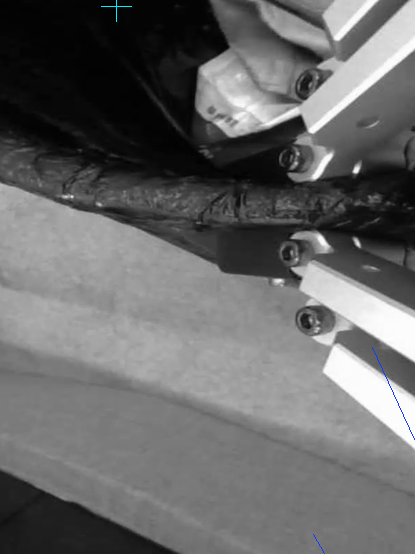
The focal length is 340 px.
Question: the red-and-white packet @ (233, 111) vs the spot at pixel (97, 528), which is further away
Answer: The spot at pixel (97, 528).

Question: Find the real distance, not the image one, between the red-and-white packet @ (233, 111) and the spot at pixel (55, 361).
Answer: 545 millimetres.

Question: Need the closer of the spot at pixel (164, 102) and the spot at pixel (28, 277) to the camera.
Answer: The spot at pixel (164, 102).

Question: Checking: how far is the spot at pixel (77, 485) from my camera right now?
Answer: 414 millimetres.

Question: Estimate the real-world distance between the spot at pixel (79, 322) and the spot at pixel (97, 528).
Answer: 311 millimetres.

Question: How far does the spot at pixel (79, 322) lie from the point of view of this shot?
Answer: 611 millimetres.

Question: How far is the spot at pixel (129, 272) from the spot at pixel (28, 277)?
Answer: 182 millimetres.

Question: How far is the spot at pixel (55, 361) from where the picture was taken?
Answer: 651 millimetres.

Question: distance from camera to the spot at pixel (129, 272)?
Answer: 553 millimetres.

